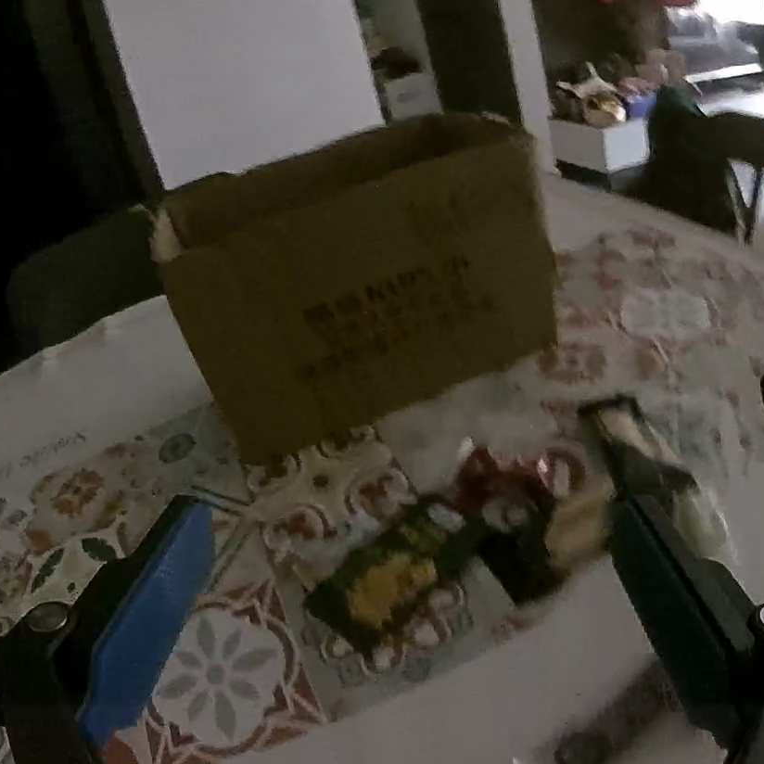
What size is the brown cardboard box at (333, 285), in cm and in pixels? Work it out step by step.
Actual size ≈ 22.0 cm
Edge pixels: (187, 340), (542, 207)
Apparent size = √((542 - 187)² + (340 - 207)²) = 379 px
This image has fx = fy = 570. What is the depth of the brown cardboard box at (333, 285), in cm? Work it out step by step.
Depth = focal length · actual size / apparent size = 570 · 22.0 / 379 = 33.1 cm
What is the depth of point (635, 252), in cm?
47.8
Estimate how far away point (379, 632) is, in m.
0.23
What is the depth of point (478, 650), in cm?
21.8
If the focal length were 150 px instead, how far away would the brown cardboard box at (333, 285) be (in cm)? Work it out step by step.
Depth = focal length · actual size / apparent size = 150 · 22.0 / 379 = 8.7 cm
